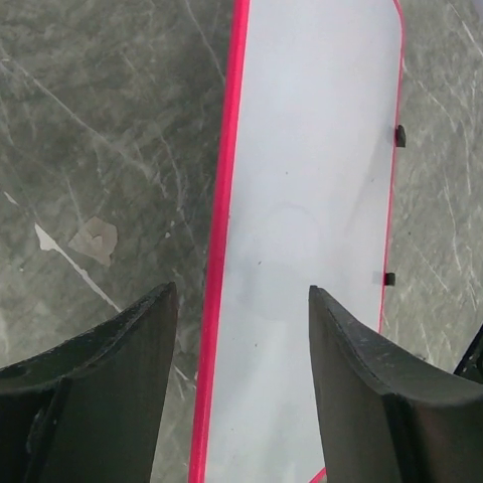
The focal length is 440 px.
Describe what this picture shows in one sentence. Two dark gripper fingers reach in from the bottom of the view over a white panel with a pinkish-red edge, which lies on a grey, marble-patterned surface.
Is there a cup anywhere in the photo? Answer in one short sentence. No, there is no cup in view.
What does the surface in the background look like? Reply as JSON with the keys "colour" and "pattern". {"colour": "grey", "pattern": "marble-like with pale veins"}
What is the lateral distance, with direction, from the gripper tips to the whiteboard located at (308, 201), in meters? 0.034 m to the right, approximately.
